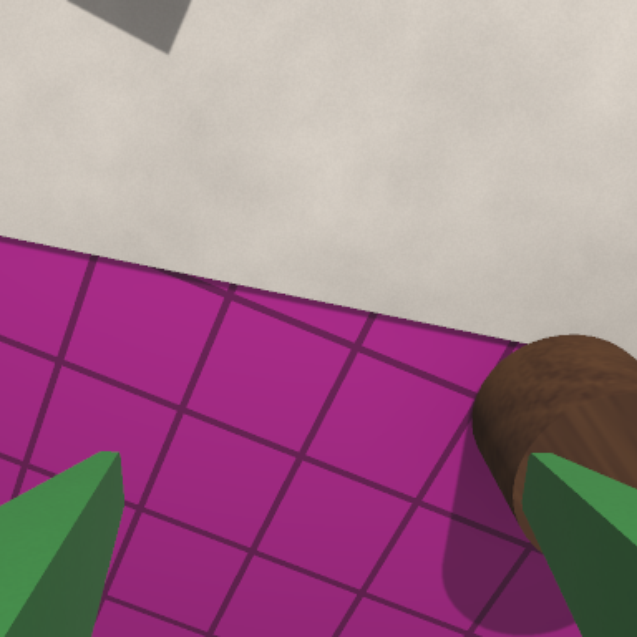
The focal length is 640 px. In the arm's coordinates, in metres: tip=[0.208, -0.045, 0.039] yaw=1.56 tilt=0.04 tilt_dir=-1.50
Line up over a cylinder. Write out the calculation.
Cylinder: pixel (571, 415)
Where the gripper would land: (305, 296)
Gap right in the picture ≈ 0.072 m
Gap up in the picture ≈ -0.020 m
Picture right, in the arm's axes = (cos(yaw), sin(yaw)) = (cos(1.56), sin(1.56)) = (0.011, 1.000)
Picture up, in the arm's axes = (-sin(yaw), cos(yaw)) = (-1.000, 0.011)
Move = gap right × picture right + gap up × picture up = 0.072 × (0.011, 1.000) + (-0.020) × (-1.000, 0.011) = (0.021, 0.072) m
Target = tip + move = (0.208, -0.045) + (0.021, 0.072) = (0.229, 0.027) m
Length of the move = √(0.021² + 0.072²) = 0.075 m
Lined up already (within 0.02 m)? 0.075 ≥ 0.02, so no
